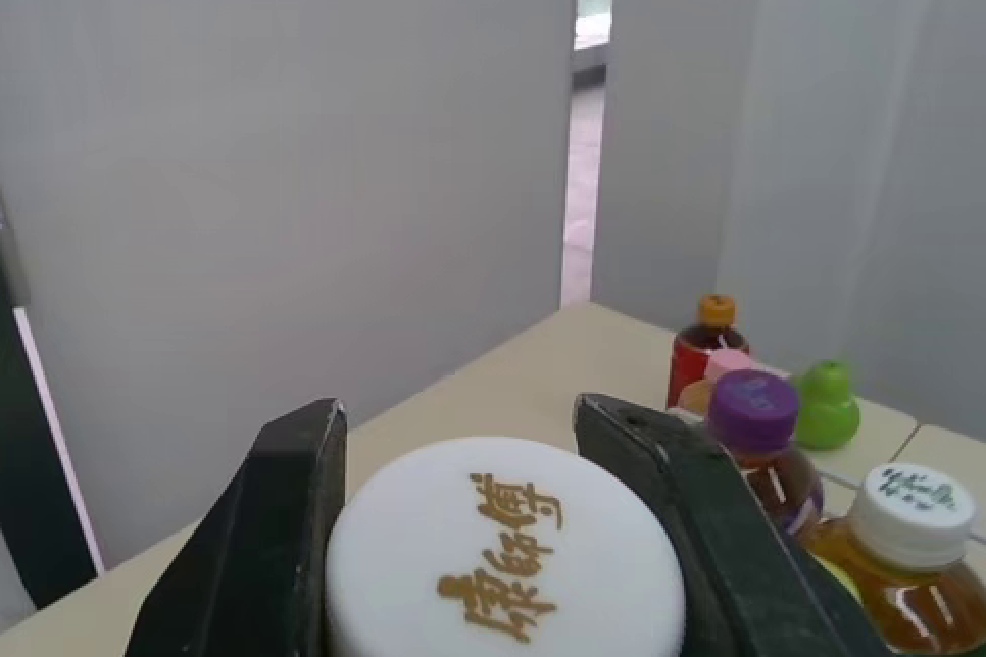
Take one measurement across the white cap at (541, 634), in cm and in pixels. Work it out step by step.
True size ≈ 2.8 cm
Edges: (331, 634), (680, 634)
Apparent size = 680 - 331 = 349 px
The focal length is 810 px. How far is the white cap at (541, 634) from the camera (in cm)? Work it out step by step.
Distance from the camera = focal length × true size / apparent size = 810 × 2.8 / 349 = 6.5 cm
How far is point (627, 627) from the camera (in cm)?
6.4
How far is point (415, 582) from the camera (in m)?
0.067
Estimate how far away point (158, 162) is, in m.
0.701
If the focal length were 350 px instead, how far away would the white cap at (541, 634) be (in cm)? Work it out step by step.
Distance from the camera = focal length × true size / apparent size = 350 × 2.8 / 349 = 2.8 cm
